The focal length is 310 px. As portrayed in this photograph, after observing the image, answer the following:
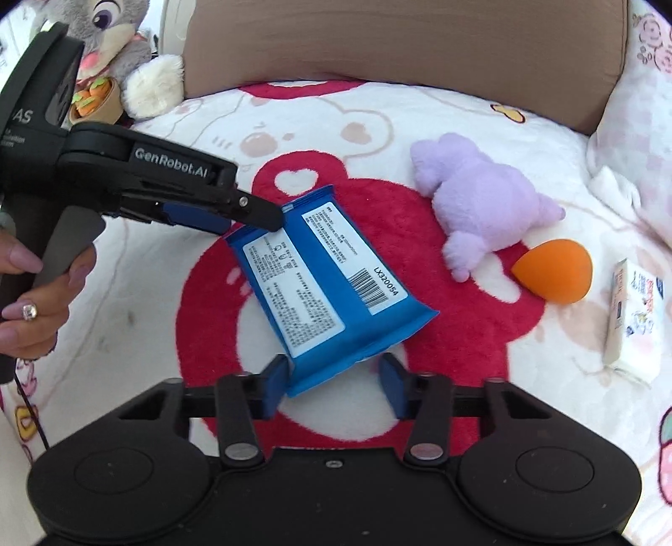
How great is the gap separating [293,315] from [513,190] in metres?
0.153

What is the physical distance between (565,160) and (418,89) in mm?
178

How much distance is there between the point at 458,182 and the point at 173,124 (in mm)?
398

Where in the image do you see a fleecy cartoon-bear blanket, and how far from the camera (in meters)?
(420, 122), 0.260 meters

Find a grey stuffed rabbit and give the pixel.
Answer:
[109, 38]

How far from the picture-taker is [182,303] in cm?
19.9

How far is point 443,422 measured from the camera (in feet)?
0.224

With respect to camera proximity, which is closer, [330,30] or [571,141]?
[571,141]

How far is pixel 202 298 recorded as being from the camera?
200 millimetres

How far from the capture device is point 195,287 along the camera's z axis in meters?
0.205

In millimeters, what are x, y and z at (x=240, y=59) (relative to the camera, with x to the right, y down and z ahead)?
(-130, -325, 335)

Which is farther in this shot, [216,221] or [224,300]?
[216,221]

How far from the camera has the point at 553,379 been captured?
0.141 metres

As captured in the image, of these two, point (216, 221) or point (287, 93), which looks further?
point (287, 93)

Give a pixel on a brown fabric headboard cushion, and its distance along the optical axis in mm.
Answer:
(399, 42), 256 mm

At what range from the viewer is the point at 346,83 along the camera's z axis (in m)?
0.322

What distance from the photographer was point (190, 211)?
0.205m

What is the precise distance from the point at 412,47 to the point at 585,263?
27.9 cm

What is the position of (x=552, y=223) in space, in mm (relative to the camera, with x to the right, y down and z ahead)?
(157, -48, 179)

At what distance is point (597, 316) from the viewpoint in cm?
15.1
